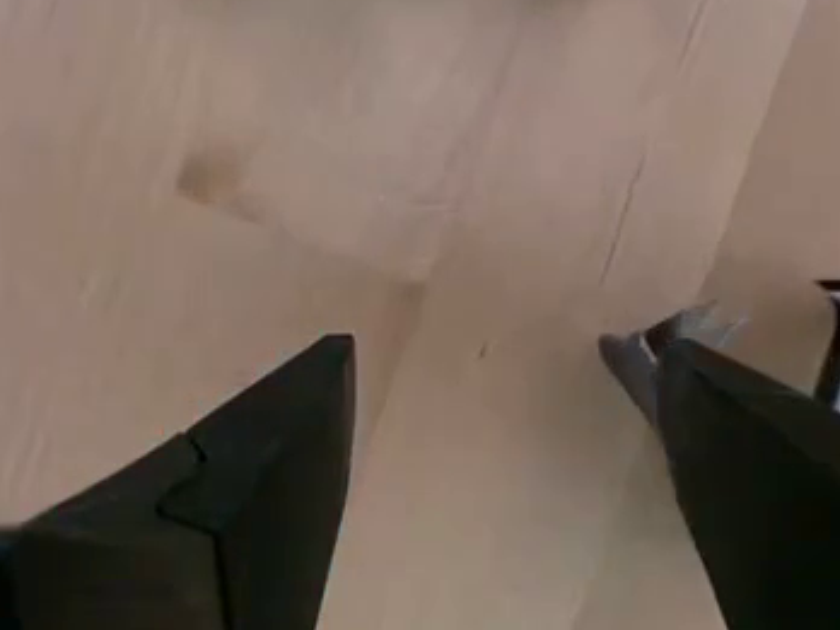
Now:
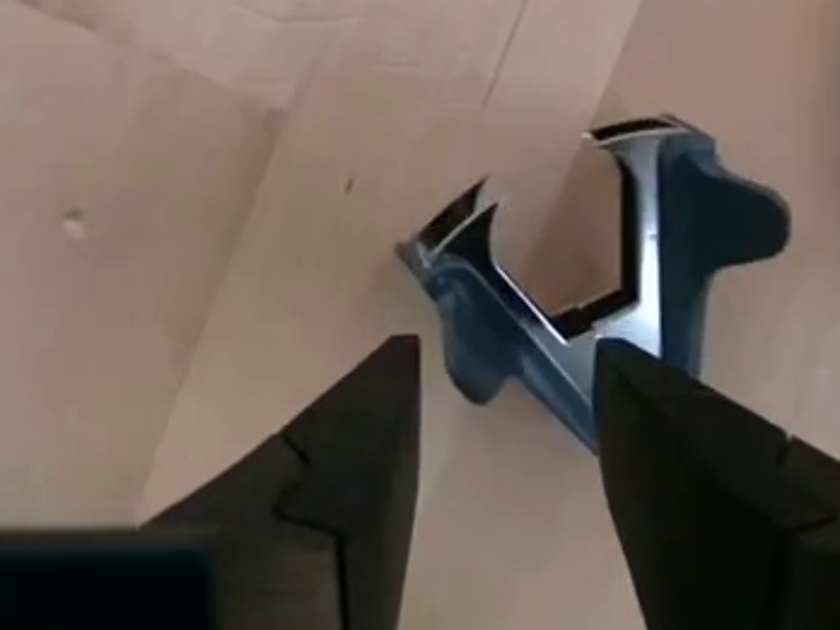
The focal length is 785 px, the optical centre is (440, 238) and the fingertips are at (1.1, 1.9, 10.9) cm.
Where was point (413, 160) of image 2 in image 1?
[540, 328]
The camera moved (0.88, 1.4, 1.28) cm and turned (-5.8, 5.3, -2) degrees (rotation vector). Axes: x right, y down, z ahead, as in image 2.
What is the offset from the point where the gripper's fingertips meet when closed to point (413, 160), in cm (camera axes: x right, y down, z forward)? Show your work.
Match in image 1: (540, 328)
Lens distortion: small
With the camera's turn undone = (540, 328) rotated by (5.8, -5.3, 2) degrees = (465, 250)
Disparity in y = 250 - 160 = 90 px
Pixels from centre = 250 - 238 = 12 px
Depth = (focal length × move down - pixels from centre × move ahead) / disparity = (785 × 1.4 - 12 × 1.28) / 90 = (1099 - 15.36) / 90 = 1083.64 / 90 = 12.0 cm
Right of the camera = (x - centre x) × depth / focal length = (413 - 440) × 12.0 / 785 = -0.4 cm
Down from the camera = (y - centre y) × depth / focal length = (160 - 238) × 12.0 / 785 = -1.2 cm
From the fingertips = (right, down, depth) - fingertips = (-0.4, -1.2, 12.0) - (1.1, 1.9, 10.9) = (-1.5, -3.1, 1.1) cm
Is that point where the fingertips would close? no
